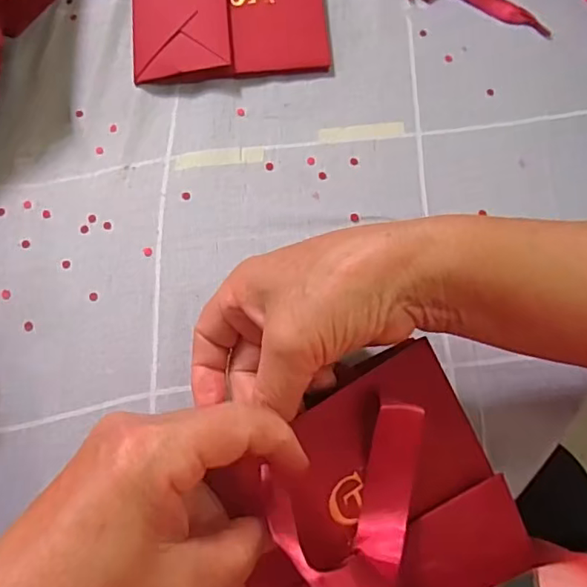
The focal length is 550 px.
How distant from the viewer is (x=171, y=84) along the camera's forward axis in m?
0.373

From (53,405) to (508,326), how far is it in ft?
0.771

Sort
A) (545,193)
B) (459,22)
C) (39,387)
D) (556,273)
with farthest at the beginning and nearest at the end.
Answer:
(459,22), (545,193), (39,387), (556,273)

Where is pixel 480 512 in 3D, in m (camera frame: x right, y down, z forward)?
(0.087, 0.102, 0.282)

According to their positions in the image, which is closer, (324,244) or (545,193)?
(324,244)

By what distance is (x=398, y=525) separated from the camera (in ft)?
0.847

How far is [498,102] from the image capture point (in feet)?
1.261

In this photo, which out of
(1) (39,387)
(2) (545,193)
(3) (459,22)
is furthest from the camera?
(3) (459,22)

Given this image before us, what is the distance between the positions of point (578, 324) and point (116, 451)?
0.184m

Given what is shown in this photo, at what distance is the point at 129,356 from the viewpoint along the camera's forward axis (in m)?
0.312

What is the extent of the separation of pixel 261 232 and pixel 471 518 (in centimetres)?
18.6

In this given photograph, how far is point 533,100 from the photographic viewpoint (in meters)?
0.387

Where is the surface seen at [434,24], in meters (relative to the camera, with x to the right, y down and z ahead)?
(0.104, -0.199, 0.402)

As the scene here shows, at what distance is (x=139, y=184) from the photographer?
0.348 metres

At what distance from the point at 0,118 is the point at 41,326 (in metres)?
0.166

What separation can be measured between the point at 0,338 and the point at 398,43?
0.335 metres

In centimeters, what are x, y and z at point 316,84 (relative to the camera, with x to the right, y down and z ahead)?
(1.6, -14.8, 38.2)

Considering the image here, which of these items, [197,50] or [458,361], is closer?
[458,361]

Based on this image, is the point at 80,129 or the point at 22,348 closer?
the point at 22,348

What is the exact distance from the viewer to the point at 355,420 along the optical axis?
10.47 inches

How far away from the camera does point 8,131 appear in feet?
1.185

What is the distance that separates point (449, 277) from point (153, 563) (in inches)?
5.97

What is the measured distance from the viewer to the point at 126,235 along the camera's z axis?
336 millimetres
